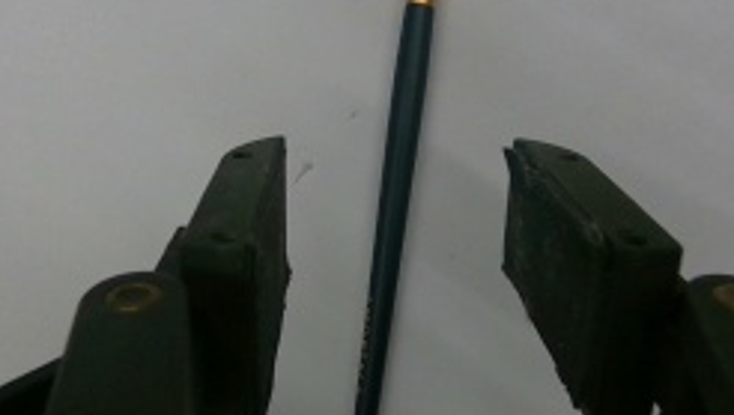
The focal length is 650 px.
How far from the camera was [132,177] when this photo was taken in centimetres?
16.2

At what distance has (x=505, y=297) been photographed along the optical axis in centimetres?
15.7

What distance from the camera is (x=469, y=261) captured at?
158 millimetres

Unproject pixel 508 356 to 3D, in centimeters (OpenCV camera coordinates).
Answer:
(3.3, 3.4, 15.6)

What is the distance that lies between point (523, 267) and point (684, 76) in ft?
0.29

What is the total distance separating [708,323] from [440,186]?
9.4cm

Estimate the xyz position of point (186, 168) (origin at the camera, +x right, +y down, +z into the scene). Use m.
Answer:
(-0.046, -0.010, 0.162)

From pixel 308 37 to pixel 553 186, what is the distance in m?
0.09

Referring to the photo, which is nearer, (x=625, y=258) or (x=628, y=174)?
(x=625, y=258)

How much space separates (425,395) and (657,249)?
3.69 inches

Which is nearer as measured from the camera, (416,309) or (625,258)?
(625,258)

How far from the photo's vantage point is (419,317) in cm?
15.8

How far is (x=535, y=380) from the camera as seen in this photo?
0.511 feet

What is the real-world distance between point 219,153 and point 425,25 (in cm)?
6.0

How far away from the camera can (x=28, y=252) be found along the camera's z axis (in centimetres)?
16.3

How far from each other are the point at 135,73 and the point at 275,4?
1.59 inches

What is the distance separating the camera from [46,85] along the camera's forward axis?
0.539 feet

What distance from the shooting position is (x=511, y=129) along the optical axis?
15.9cm

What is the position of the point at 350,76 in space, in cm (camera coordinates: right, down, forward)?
(-0.4, -3.3, 16.1)

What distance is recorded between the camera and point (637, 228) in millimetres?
78
